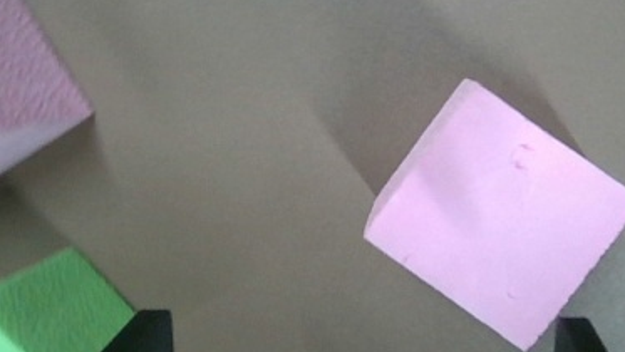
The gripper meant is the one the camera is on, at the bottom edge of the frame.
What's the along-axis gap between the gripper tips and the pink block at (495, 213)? 39 mm
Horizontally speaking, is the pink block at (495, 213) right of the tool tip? Yes
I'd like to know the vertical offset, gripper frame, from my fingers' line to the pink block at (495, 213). 25 mm up
